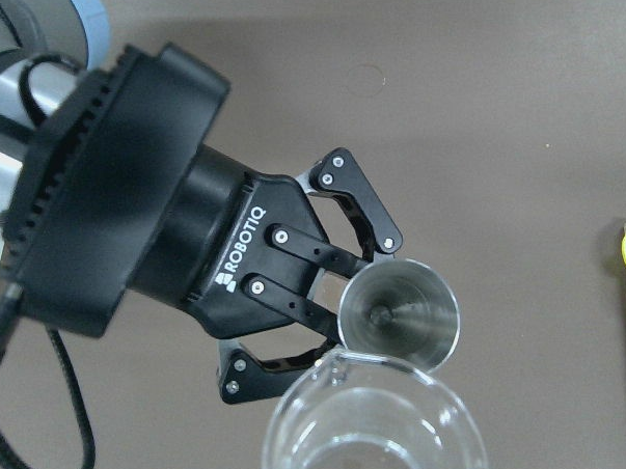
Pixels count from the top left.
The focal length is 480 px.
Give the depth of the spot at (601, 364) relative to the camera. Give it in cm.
approximately 39.9cm
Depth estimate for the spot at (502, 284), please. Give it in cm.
approximately 42.6cm
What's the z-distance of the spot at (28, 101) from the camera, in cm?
approximately 16.7cm
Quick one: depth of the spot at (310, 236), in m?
approximately 0.218m
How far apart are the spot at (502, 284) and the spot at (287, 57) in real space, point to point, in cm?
approximately 32.4cm
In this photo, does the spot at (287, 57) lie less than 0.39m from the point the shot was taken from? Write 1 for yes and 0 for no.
0
